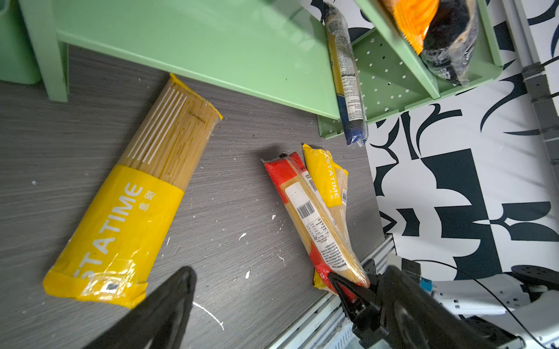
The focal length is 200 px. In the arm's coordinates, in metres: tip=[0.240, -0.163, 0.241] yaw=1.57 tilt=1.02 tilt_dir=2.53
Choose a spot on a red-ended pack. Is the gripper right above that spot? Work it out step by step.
Red-ended pack: pixel (314, 217)
Spot straight below the gripper: (164, 251)
Offset right in the picture ≈ 0.205 m
Offset up in the picture ≈ 0.044 m
Picture right, in the arm's axes = (cos(yaw), sin(yaw)) = (cos(1.57), sin(1.57)) = (0.001, 1.000)
Picture up, in the arm's axes = (-sin(yaw), cos(yaw)) = (-1.000, 0.001)
Move = offset right * picture right + offset up * picture up = 0.205 * (0.001, 1.000) + 0.044 * (-1.000, 0.001) = (-0.044, 0.205) m
New position = tip + move = (0.240, -0.163) + (-0.044, 0.205) = (0.196, 0.042) m
Length of the move = sqrt((-0.044)^2 + 0.205^2) = 0.210 m
Lined up (within 0.02 m)? 0.210 >= 0.02, so no
